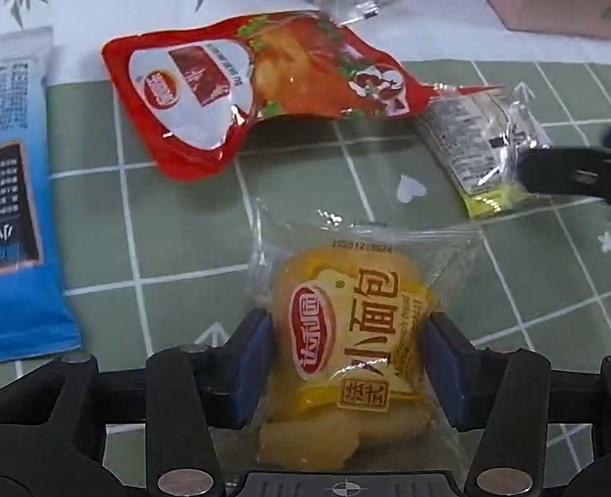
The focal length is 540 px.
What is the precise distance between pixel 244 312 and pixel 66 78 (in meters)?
0.132

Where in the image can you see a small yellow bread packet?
(354, 333)

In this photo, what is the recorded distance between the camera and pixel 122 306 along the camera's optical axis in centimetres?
18.0

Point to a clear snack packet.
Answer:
(477, 145)

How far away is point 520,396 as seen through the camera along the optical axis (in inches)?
3.22

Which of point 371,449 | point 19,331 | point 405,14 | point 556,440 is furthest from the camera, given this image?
point 405,14

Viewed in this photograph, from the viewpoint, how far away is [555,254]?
0.753 ft

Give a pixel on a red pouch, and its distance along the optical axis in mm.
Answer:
[241, 78], 209 mm

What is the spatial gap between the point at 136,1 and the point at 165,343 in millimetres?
177

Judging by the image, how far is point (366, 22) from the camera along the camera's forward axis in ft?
0.903

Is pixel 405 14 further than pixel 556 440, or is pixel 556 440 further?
pixel 405 14

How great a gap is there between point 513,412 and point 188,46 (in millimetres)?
193

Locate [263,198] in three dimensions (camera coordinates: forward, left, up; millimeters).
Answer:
(212, 16, 19)

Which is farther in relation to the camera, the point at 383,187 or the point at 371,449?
the point at 383,187

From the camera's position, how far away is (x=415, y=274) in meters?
0.143

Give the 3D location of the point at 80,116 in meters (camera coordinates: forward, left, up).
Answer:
(0.211, 0.096, 0.053)

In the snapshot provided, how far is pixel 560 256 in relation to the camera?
0.230 metres

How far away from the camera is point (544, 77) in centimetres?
29.0

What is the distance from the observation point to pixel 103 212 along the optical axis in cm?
19.4

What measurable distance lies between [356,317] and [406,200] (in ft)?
0.332
